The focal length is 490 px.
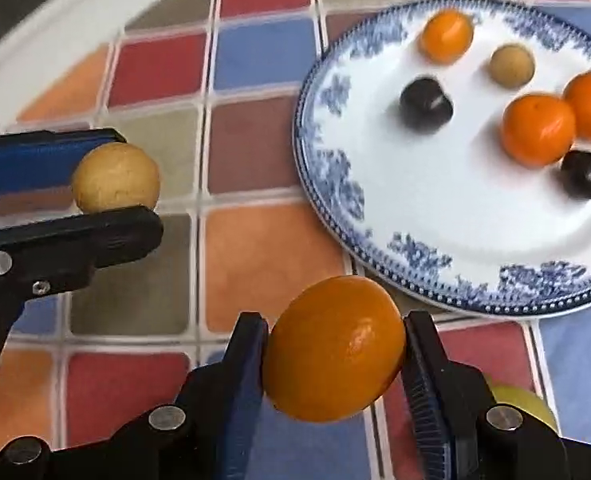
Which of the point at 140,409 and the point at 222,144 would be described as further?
the point at 222,144

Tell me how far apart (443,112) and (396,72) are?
5.4cm

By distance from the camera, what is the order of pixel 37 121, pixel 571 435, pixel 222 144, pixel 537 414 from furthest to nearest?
pixel 37 121
pixel 222 144
pixel 571 435
pixel 537 414

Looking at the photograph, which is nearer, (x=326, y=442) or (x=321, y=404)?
(x=321, y=404)

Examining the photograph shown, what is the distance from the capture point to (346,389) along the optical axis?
4.14 inches

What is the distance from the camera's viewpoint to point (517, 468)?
0.216 feet

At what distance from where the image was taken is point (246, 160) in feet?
0.877

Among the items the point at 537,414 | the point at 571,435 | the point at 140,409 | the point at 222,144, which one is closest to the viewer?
the point at 537,414

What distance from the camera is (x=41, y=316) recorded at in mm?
240

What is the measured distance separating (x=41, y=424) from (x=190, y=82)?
223 millimetres

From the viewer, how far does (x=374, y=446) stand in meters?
0.194

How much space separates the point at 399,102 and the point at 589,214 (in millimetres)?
124

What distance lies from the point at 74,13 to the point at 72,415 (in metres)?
0.327

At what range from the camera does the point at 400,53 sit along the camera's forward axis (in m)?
0.282

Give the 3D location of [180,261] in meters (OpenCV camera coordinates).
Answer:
(-0.058, 0.011, 0.245)

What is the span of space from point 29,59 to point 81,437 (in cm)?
29.9

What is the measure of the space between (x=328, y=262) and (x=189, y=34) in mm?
203

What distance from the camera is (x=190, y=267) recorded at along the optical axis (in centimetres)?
24.3

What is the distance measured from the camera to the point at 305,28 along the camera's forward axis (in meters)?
0.312

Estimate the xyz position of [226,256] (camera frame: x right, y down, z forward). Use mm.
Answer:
(-34, 8, 243)

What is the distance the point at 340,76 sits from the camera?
0.272m

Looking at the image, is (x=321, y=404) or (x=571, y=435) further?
(x=571, y=435)

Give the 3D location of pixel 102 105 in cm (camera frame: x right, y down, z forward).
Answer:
(-13.1, -8.7, 30.4)
